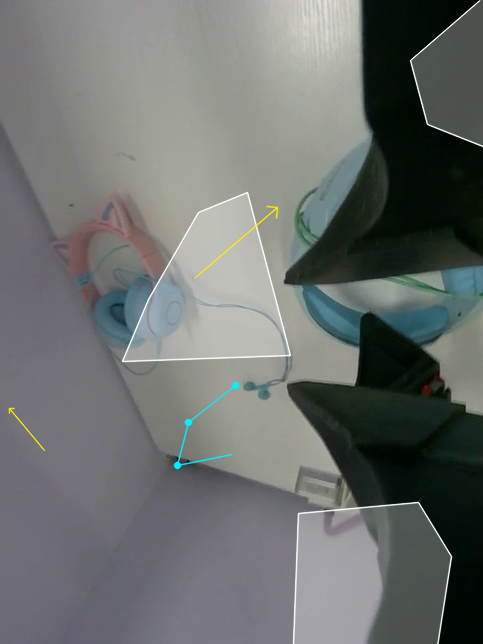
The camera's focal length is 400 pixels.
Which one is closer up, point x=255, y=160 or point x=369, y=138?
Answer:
Point x=369, y=138
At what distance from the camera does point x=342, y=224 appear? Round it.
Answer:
0.09 m
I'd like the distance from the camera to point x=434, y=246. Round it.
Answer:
0.06 m
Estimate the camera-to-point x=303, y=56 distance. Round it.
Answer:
0.33 m
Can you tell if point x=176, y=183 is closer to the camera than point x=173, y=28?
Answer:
No
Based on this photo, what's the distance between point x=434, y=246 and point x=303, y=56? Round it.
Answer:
0.33 m
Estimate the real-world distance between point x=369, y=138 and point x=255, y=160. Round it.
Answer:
0.11 m
